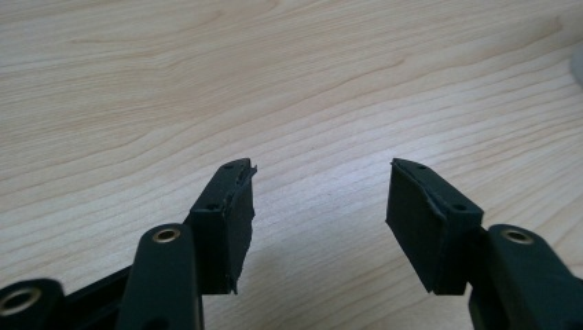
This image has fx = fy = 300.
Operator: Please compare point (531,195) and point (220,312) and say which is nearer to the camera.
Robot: The nearer one is point (220,312).
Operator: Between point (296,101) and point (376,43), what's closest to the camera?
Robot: The closer one is point (296,101).
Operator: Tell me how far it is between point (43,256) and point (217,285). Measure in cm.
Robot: approx 9.2 centimeters
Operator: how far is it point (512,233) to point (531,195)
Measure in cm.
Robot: ~9.6 centimeters
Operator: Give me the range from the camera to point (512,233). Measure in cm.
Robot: Looks like 6.5 centimeters.
